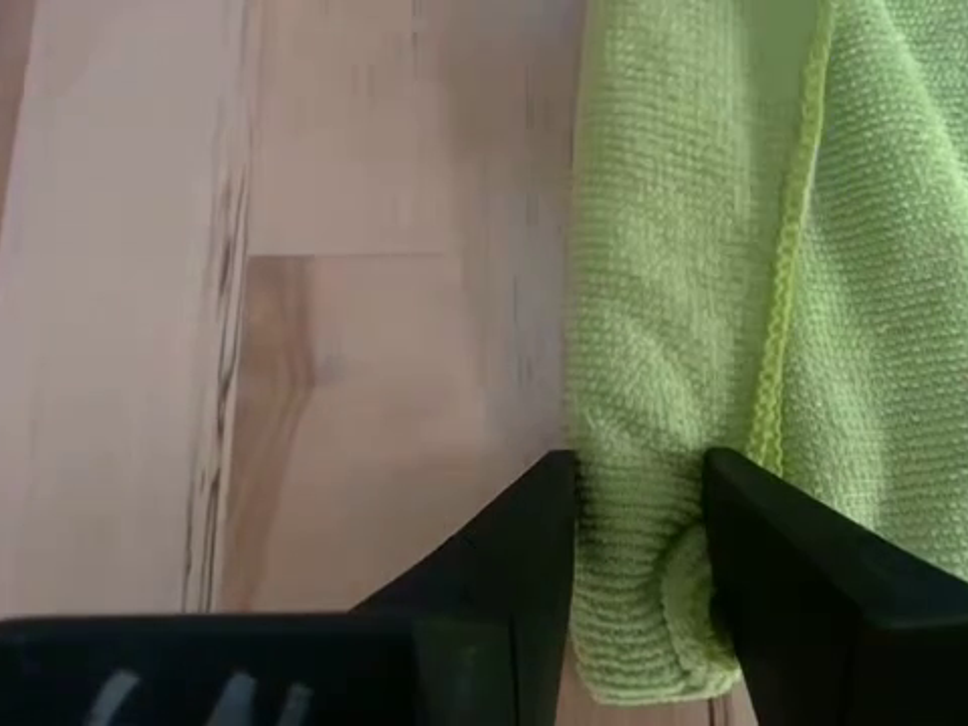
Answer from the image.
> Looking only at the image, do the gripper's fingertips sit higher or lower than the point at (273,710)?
higher
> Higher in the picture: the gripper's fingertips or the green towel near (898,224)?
the green towel near (898,224)
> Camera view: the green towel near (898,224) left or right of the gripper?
right
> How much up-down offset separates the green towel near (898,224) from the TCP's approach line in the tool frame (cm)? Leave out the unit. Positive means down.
-3.8
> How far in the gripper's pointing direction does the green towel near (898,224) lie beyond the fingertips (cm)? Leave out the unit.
2.3
